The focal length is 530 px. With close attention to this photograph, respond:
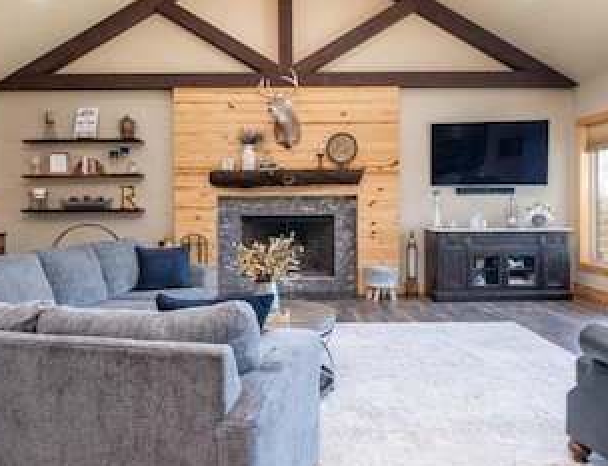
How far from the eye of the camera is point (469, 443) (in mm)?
2639

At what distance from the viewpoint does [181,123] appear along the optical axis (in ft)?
20.5

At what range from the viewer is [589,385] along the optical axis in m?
2.34

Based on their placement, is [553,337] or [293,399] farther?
[553,337]

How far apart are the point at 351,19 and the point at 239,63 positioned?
1.46 meters

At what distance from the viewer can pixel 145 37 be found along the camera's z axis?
20.3ft

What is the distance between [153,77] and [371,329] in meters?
3.90

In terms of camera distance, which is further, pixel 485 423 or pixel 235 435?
pixel 485 423

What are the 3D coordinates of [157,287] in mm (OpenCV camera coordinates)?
(-1255, 444, 4493)

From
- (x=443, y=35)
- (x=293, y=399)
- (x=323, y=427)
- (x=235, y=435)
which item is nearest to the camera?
(x=235, y=435)

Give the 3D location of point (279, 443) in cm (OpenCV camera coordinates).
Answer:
(-8, 66, 172)

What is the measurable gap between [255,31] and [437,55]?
2253 mm

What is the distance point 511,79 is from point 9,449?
6392 mm

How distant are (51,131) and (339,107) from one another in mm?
3513

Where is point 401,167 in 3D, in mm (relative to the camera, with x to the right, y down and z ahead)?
(1193, -838, 6523)

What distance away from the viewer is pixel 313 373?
7.34 ft

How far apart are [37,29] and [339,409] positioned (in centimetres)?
506

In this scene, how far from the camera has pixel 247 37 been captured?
6228 millimetres

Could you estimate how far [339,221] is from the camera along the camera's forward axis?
6430 mm

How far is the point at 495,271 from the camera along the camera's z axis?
6.25 m

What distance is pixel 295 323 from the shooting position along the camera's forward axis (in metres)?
3.21

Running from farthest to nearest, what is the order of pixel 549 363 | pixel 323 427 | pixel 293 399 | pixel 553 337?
pixel 553 337 → pixel 549 363 → pixel 323 427 → pixel 293 399

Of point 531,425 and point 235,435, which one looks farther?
point 531,425
